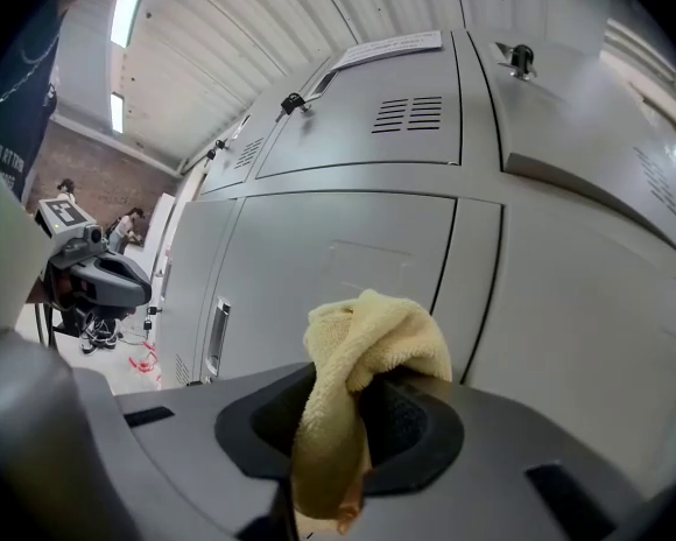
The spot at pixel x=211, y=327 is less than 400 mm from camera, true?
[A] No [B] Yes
B
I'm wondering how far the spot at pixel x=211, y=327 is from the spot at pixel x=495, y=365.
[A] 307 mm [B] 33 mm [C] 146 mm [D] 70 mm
A
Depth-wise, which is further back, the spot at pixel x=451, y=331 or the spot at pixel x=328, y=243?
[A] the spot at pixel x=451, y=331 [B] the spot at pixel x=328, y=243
B
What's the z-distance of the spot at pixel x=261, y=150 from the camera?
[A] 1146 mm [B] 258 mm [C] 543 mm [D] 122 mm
B
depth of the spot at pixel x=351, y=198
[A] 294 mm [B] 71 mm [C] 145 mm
C
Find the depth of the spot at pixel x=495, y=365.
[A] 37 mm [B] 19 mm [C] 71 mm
C
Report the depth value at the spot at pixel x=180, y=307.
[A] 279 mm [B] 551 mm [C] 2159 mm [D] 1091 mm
A
